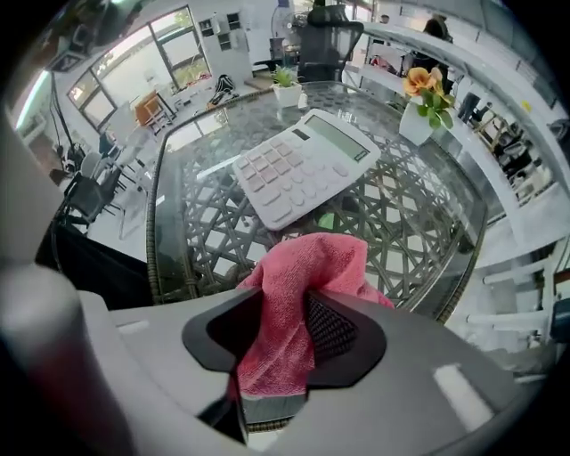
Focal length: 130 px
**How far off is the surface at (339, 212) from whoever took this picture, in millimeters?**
151

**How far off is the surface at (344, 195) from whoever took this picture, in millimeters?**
160

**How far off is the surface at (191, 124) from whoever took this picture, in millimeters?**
277

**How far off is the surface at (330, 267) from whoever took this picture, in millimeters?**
99

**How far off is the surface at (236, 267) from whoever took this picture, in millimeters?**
134

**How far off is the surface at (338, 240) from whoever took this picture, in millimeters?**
101

